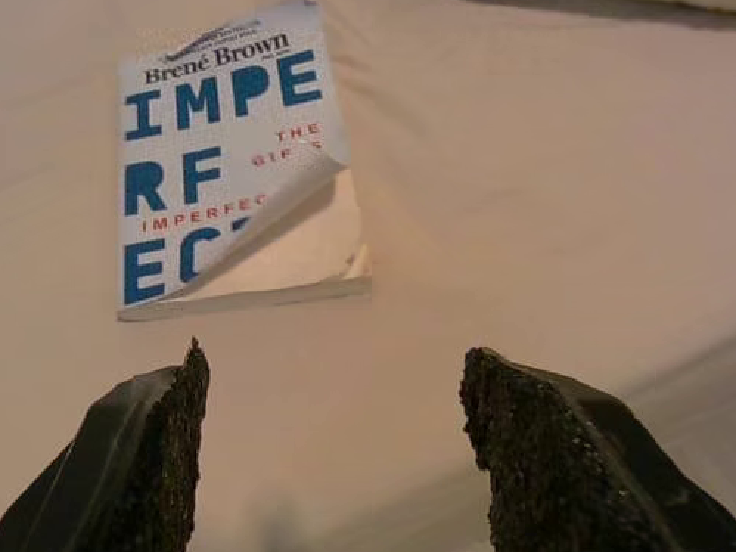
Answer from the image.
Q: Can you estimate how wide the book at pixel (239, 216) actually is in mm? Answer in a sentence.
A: The width across the book at pixel (239, 216) works out to 107 millimetres.
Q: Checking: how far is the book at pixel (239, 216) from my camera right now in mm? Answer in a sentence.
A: Measured from the camera, the book at pixel (239, 216) is 261 millimetres away.
